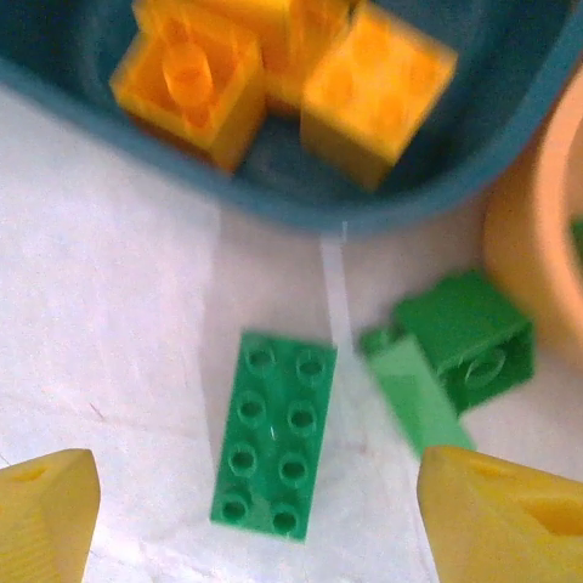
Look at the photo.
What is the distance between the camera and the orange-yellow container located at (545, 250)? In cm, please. 10.3 centimeters
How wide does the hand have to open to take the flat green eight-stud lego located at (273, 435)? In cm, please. 3.1 centimeters
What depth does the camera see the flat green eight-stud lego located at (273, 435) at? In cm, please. 15.0 centimeters
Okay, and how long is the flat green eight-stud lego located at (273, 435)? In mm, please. 63 millimeters
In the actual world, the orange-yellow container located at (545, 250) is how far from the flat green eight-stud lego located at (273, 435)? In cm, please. 9.2 centimeters
